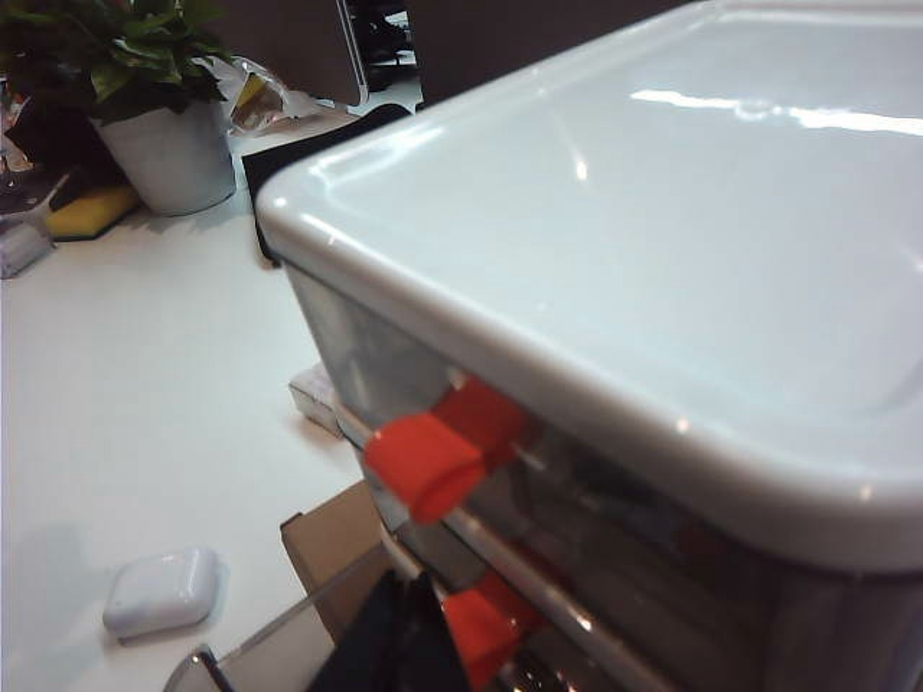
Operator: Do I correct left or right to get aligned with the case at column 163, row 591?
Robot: Left
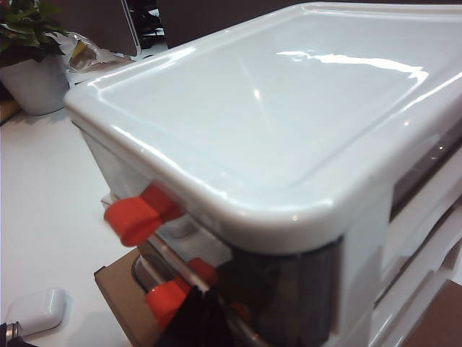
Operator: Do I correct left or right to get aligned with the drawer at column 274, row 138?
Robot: Right
